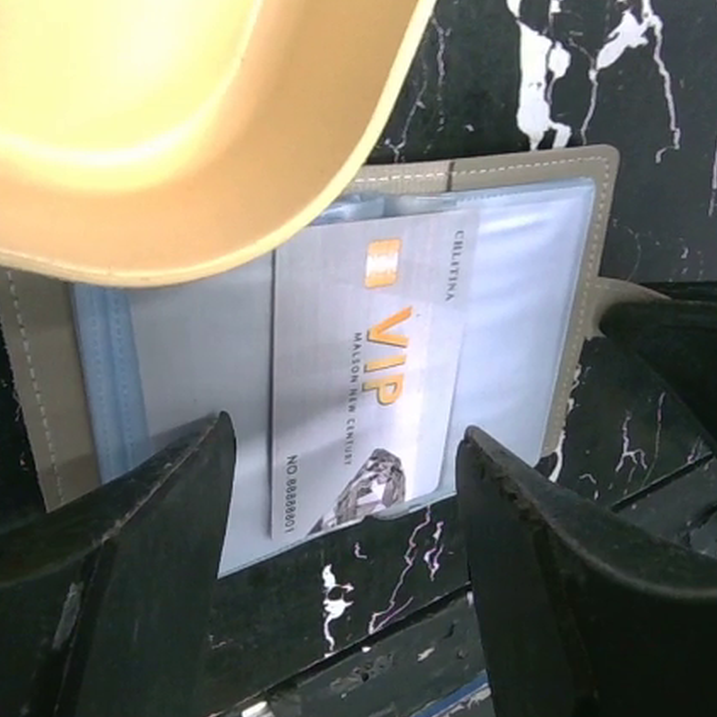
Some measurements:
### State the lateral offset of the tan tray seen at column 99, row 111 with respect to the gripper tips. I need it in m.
left 0.042 m

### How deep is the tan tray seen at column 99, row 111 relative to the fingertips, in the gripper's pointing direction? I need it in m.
0.024 m

